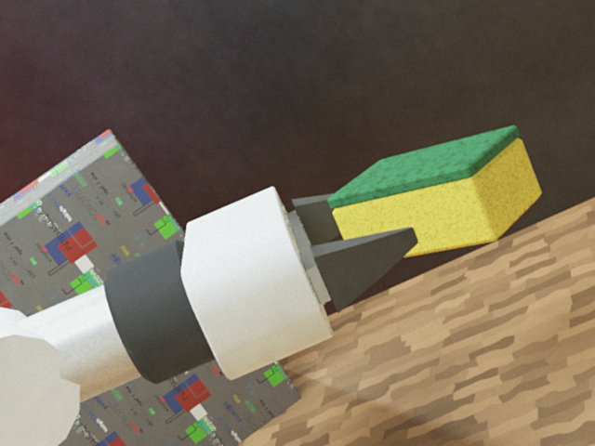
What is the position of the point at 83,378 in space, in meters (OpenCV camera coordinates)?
(-0.104, 0.076, 0.535)

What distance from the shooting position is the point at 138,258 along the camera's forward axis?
1.790ft

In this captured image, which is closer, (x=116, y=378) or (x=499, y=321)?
(x=116, y=378)

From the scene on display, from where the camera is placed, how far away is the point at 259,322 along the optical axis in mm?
485

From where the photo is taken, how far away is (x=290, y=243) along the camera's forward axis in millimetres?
485

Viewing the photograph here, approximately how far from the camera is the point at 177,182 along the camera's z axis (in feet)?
3.383

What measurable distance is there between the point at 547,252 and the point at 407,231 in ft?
0.775

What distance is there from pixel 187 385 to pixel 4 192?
439mm

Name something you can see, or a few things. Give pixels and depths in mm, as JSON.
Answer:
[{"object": "sponge", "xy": [442, 192], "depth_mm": 514}]

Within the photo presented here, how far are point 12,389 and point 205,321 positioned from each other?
110 millimetres

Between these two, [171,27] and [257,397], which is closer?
[257,397]

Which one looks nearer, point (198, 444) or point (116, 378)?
point (116, 378)

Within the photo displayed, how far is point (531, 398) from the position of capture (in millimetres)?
589

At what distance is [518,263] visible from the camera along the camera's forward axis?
71.6 cm

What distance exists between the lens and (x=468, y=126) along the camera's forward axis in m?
0.962

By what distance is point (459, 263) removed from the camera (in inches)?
29.99

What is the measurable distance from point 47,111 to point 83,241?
38.1 centimetres

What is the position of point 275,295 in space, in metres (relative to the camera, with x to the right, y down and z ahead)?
(-0.010, 0.032, 0.483)
